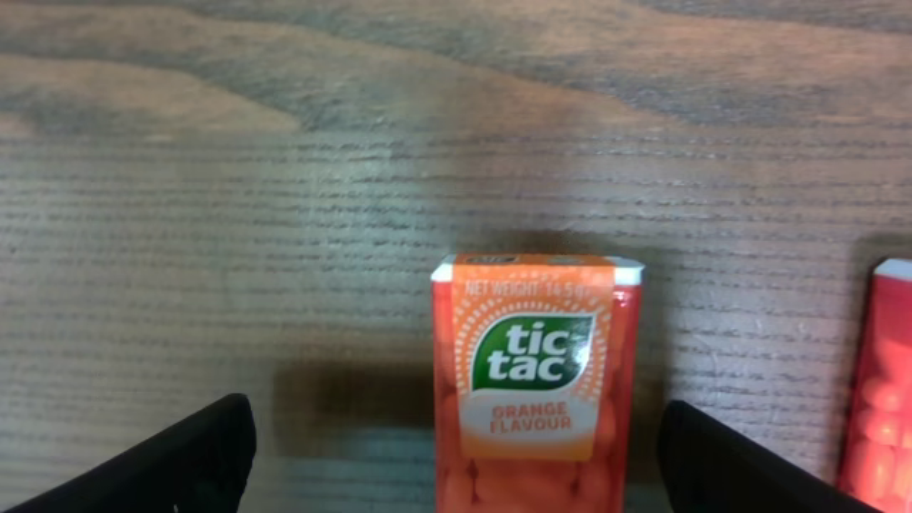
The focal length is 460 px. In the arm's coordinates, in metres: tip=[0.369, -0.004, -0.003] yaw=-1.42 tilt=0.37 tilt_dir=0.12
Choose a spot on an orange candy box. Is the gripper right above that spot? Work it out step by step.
Orange candy box: pixel (535, 376)
Going straight down, the gripper lands at: (447, 428)
Offset right in the image ≈ 0.016 m
Offset up in the image ≈ 0.017 m
Image right, in the arm's axes = (cos(yaw), sin(yaw)) = (cos(-1.42), sin(-1.42)) = (0.150, -0.989)
Image up, in the arm's axes = (-sin(yaw), cos(yaw)) = (0.989, 0.150)
Move = offset right × image right + offset up × image up = 0.016 × (0.150, -0.989) + 0.017 × (0.989, 0.150) = (0.019, -0.013) m
Goal = tip + move = (0.369, -0.004) + (0.019, -0.013) = (0.388, -0.017) m
Length of the move = √(0.019² + (-0.013)²) = 0.023 m
Lined up (within 0.02 m)? 0.023 ≥ 0.02, so no
